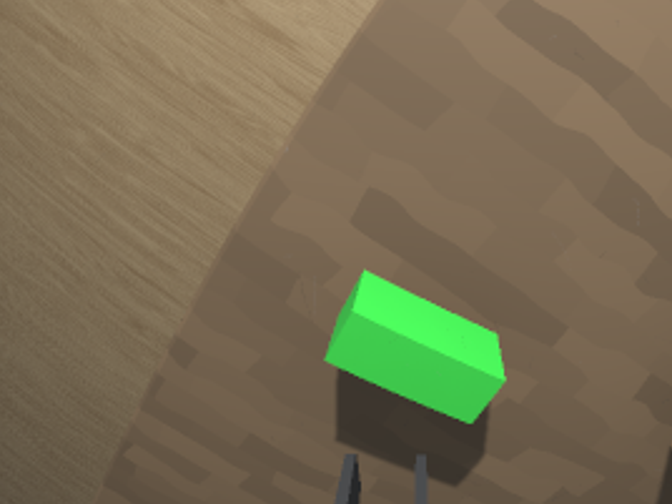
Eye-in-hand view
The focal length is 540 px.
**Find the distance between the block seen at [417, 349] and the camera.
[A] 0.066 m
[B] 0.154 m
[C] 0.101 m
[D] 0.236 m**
[B] 0.154 m

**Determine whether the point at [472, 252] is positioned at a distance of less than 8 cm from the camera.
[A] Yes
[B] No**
[B] No

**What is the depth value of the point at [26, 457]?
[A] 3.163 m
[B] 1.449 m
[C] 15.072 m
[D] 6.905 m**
[B] 1.449 m

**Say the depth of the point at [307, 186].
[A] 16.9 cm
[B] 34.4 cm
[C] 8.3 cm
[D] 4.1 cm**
[A] 16.9 cm

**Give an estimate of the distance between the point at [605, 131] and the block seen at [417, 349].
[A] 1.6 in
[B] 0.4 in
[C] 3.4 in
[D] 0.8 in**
[C] 3.4 in

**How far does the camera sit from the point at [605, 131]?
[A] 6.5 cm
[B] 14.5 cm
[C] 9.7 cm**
[B] 14.5 cm

